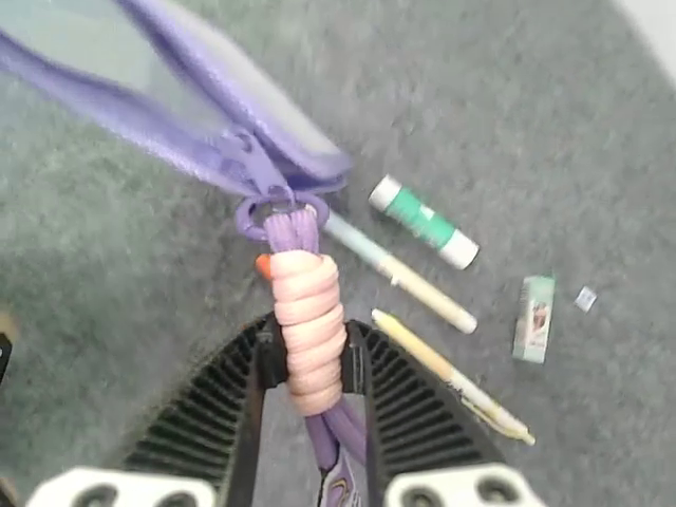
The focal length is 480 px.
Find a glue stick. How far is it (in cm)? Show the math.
Position in the image: (423, 222)
Endpoints: (375, 186), (472, 259)
Size in pixels = √((472 - 375)² + (259 - 186)²) = 121 px
Actual size ≈ 8.6 cm
Depth = focal length × actual size / size in pixels = 480 × 8.6 / 121 = 34.1 cm
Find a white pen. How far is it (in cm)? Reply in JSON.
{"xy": [396, 273], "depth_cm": 33.3}
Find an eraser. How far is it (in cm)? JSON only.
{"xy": [536, 317], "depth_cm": 33.6}
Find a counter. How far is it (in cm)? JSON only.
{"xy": [528, 127], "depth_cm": 37.0}
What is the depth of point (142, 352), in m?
0.30
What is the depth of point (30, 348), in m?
0.29
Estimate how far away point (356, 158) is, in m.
0.34
